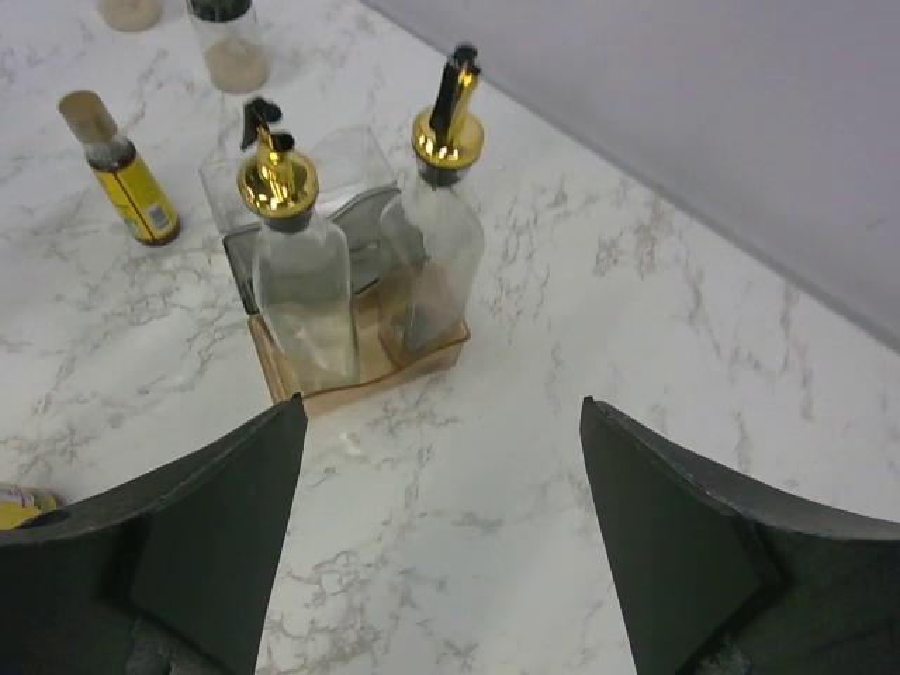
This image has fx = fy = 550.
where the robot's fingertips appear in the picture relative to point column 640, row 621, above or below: above
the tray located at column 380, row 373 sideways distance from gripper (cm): left 5.6
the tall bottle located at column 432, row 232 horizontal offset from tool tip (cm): left 0.6
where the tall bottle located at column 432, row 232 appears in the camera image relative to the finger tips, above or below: above
